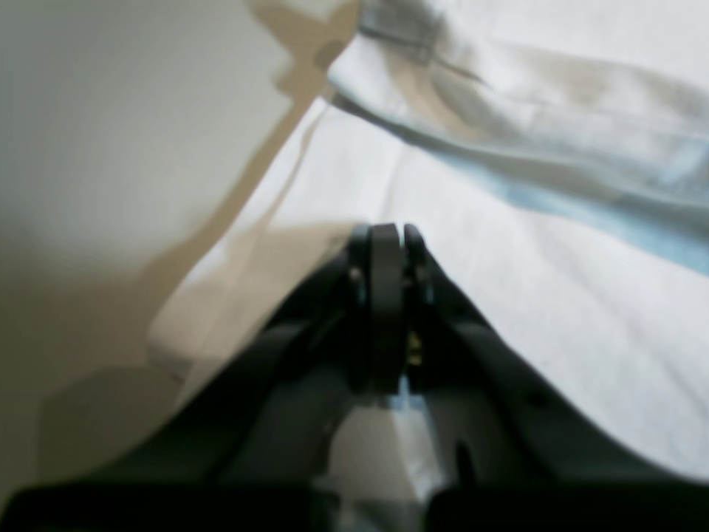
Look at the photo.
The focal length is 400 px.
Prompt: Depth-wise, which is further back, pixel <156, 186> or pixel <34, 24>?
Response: Pixel <34, 24>

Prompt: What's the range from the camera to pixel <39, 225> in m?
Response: 0.16 metres

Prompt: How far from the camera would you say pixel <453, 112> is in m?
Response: 0.14 metres

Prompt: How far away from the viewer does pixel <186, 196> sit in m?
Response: 0.15 metres

